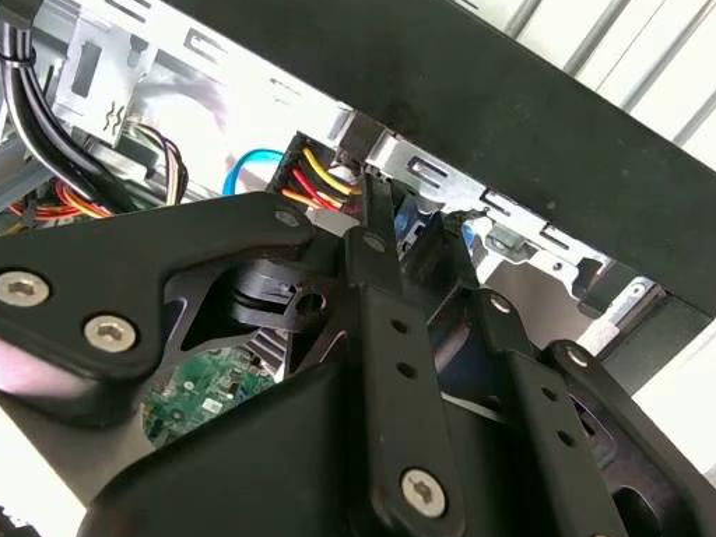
Looking through the camera, point x=400, y=27 is about 137 millimeters away.
Point x=119, y=72 has a depth from the camera of 257 millimeters.
A straight line from point x=119, y=72 to point x=400, y=27 would be 174 millimeters long.
From the viewpoint of this photo, point x=406, y=81 is 143 millimeters away.
Seen from the camera, point x=297, y=31 lies at a depth of 139 millimeters.
